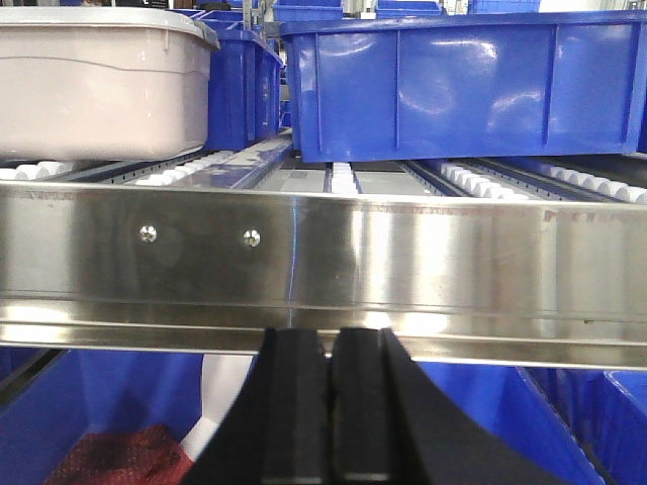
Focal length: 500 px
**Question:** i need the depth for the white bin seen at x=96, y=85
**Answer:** 48.8 centimeters

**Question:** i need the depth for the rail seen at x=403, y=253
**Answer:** 26.8 centimeters

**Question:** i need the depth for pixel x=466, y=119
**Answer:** 61.9 centimeters

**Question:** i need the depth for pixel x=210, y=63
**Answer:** 66.4 centimeters

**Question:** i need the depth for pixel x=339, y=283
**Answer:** 27.4 centimeters

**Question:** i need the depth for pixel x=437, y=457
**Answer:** 6.7 centimeters

